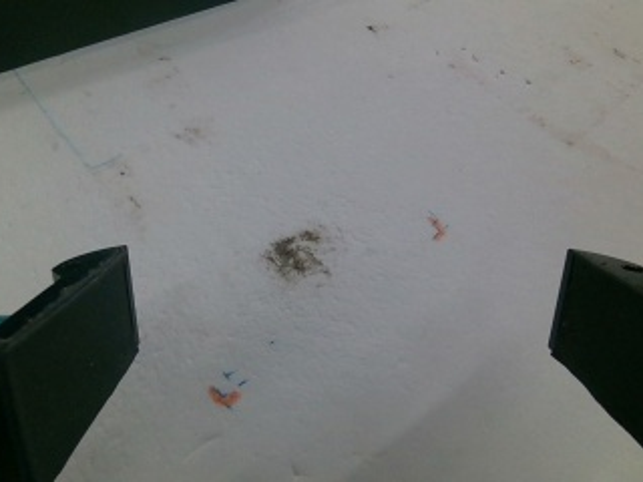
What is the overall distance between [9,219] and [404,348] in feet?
0.472

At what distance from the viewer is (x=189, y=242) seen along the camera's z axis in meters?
0.153

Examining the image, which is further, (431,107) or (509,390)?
(431,107)

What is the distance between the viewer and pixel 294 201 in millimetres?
169

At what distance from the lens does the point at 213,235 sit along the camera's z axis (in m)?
0.156

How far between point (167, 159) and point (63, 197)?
4.1cm

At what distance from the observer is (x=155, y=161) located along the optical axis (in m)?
0.172

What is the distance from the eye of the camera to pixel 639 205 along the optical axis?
192 mm

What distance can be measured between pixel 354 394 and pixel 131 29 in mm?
206

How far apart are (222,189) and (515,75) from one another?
171 mm

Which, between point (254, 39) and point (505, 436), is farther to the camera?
point (254, 39)

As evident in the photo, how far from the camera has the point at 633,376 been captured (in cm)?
7.9

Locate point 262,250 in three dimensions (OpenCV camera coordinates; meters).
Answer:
(-0.021, 0.003, 0.155)

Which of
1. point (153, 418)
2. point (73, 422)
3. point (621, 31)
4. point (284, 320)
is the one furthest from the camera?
point (621, 31)

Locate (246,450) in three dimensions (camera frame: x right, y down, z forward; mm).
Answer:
(-21, 58, 119)

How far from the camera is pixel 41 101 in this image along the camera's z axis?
0.599ft

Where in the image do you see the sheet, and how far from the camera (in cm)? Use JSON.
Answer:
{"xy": [296, 254], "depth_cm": 15.6}

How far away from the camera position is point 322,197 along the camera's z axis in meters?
0.172
